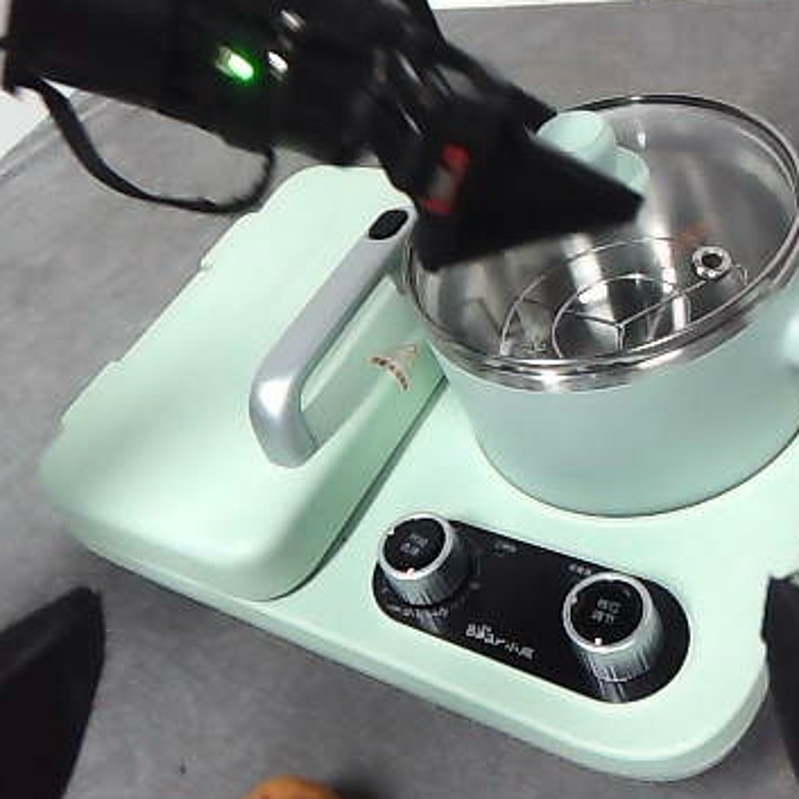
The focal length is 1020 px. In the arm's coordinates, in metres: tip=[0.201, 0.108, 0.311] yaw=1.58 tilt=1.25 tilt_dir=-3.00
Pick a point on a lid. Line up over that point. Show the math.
Lid: pixel (684, 207)
Where the gripper would land: below the picture
Error right in the picture ≈ 0.052 m
Error up in the picture ≈ 0.274 m
Picture right, in the arm's axes = (cos(yaw), sin(yaw)) = (cos(1.58), sin(1.58)) = (-0.009, 1.000)
Picture up, in the arm's axes = (-sin(yaw), cos(yaw)) = (-1.000, -0.009)
Move = error right * picture right + error up * picture up = 0.052 * (-0.009, 1.000) + 0.274 * (-1.000, -0.009) = (-0.274, 0.050) m
New position = tip + move = (0.201, 0.108) + (-0.274, 0.050) = (-0.073, 0.158) m
Distance to move = sqrt((-0.274)^2 + 0.050^2) = 0.279 m
Already lined up (within 0.02 m)? 0.279 >= 0.02, so no
